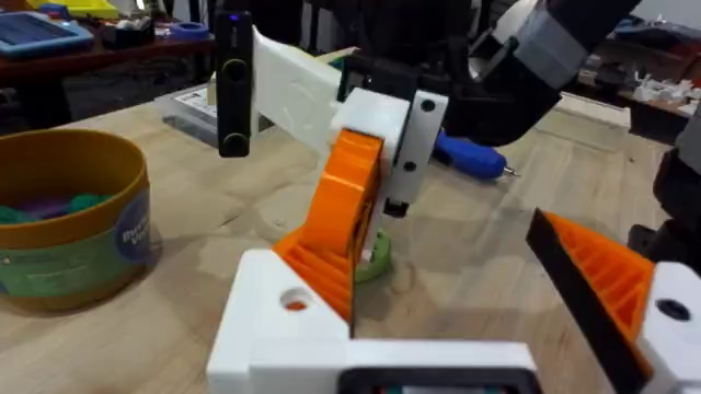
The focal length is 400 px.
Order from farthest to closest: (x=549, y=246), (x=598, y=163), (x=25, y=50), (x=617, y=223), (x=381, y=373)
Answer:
(x=25, y=50) > (x=598, y=163) > (x=617, y=223) > (x=549, y=246) > (x=381, y=373)

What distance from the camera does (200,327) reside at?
0.32m

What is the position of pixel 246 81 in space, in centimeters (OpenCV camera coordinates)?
(-7.5, -9.0, 30.0)

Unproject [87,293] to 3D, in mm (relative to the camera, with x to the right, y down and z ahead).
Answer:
(-200, 71, 307)

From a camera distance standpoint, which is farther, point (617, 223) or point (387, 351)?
point (617, 223)

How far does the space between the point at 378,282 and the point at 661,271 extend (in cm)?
28.0

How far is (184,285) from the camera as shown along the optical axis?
0.35m

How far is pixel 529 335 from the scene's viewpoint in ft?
1.16

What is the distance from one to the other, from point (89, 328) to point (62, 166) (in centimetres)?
15.1

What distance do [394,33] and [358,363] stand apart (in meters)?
0.23

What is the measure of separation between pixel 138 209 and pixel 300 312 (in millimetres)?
263

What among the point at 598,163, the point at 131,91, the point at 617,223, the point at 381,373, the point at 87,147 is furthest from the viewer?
the point at 131,91

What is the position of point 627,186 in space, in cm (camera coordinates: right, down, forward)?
(43.1, -2.2, 61.4)

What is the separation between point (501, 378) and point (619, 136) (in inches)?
34.71

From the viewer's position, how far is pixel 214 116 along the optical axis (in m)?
0.55

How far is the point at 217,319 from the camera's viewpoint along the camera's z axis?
1.073ft

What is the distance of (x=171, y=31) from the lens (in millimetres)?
1383

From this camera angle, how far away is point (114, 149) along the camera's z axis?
35.8 cm

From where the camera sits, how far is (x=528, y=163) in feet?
2.08

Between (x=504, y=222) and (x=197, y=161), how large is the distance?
0.40 metres

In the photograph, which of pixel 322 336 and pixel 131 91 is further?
pixel 131 91

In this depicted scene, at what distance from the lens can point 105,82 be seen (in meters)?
2.43

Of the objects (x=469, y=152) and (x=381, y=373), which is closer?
(x=381, y=373)
